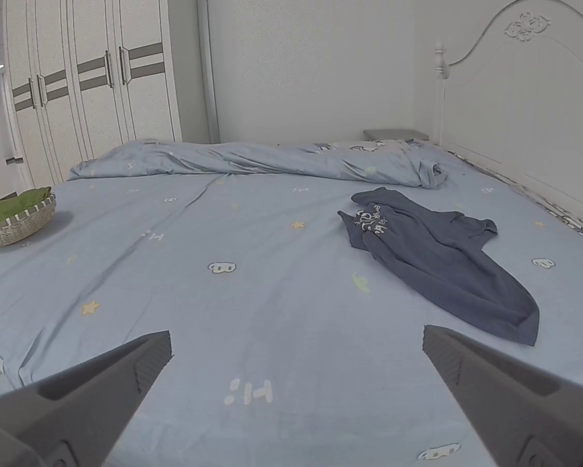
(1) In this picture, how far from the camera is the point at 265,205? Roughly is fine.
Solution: 28 inches or so.
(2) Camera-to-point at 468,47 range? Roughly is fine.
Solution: Roughly 36 inches.
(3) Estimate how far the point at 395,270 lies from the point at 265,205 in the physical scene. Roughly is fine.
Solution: Best guess: 16 inches.
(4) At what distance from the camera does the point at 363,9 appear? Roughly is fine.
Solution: It's about 59 inches away.
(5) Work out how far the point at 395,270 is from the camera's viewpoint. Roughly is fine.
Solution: About 17 inches.
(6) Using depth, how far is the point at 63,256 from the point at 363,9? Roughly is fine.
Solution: My estimate is 86 inches.
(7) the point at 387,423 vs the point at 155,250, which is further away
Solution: That would be the point at 155,250.
